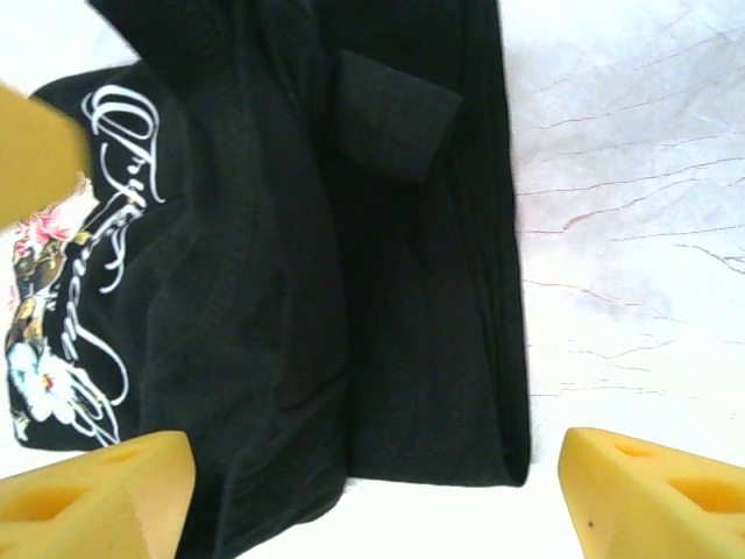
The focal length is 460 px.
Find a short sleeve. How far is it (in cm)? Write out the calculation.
Position in the image: (389, 121)
Edges: (337, 102), (440, 143)
Size in pixels = √((440 − 337)² + (143 − 102)²) = 111 px
Physical size ≈ 3.9 cm
Depth = focal length × physical size ÷ size in pixels = 460 × 3.9 ÷ 111 = 16.2 cm
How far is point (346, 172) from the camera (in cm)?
19.0
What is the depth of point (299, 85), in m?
0.150
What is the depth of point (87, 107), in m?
0.277
